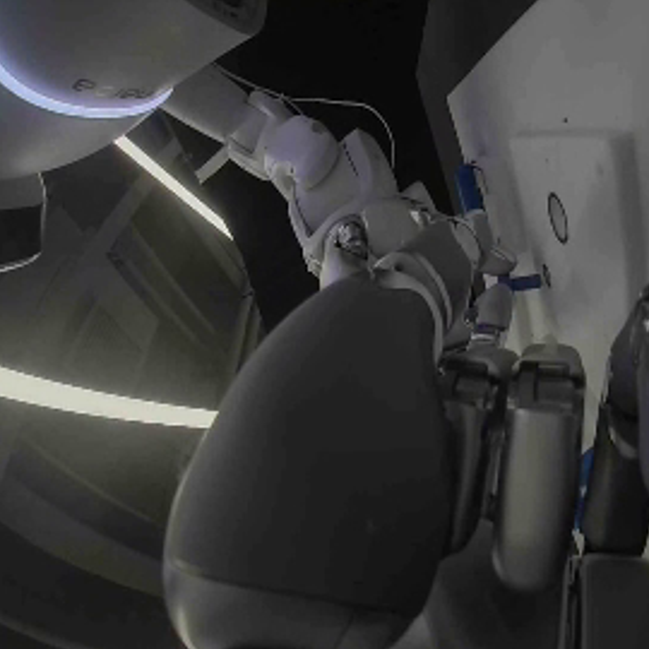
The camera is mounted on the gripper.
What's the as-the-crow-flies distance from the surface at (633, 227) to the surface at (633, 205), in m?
0.005 metres.
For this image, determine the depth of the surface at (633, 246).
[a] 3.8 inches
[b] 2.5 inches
[b] 2.5 inches
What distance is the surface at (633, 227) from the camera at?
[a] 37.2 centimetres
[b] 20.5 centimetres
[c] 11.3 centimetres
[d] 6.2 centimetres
[d] 6.2 centimetres
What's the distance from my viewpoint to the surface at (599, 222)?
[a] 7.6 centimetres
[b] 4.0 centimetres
[a] 7.6 centimetres
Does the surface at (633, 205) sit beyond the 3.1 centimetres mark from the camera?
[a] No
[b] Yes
[b] Yes
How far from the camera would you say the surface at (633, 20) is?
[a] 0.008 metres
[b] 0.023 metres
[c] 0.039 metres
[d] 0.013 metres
[c] 0.039 metres
